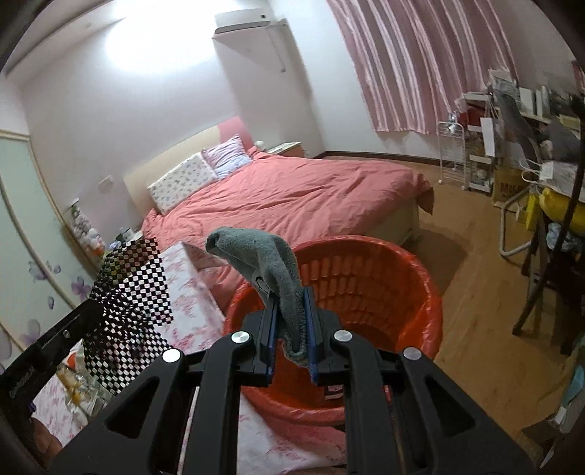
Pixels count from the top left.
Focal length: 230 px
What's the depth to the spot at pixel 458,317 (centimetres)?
roughly 77.0cm

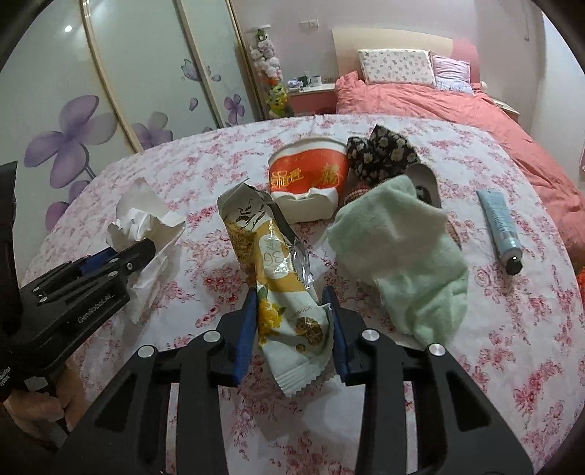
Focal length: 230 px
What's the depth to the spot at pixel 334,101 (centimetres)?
roughly 164.4cm

